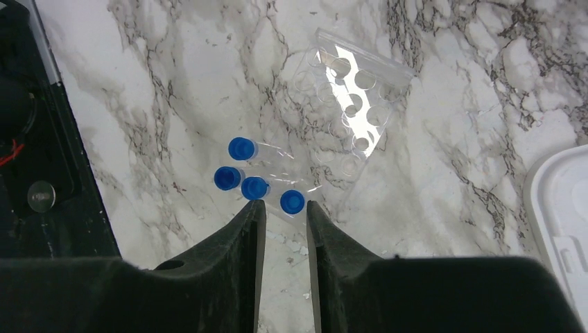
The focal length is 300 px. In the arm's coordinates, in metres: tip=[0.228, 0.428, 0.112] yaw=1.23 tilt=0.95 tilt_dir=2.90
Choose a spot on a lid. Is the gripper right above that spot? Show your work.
Lid: pixel (292, 198)
Going straight down, the gripper lands at: (288, 205)
Gap right in the image: about 0.003 m
Gap up in the image: about 0.004 m
Image right, in the arm's axes = (cos(yaw), sin(yaw)) = (cos(1.23), sin(1.23)) = (0.334, 0.942)
Image up, in the arm's axes = (-sin(yaw), cos(yaw)) = (-0.942, 0.334)
Move = gap right * image right + gap up * image up = 0.003 * (0.334, 0.942) + 0.004 * (-0.942, 0.334) = (-0.003, 0.004) m
New position = tip + move = (0.228, 0.428) + (-0.003, 0.004) = (0.225, 0.432) m
Length of the move = sqrt((-0.003)^2 + 0.004^2) = 0.005 m
Lined up (within 0.02 m)? 0.005 < 0.02, so yes
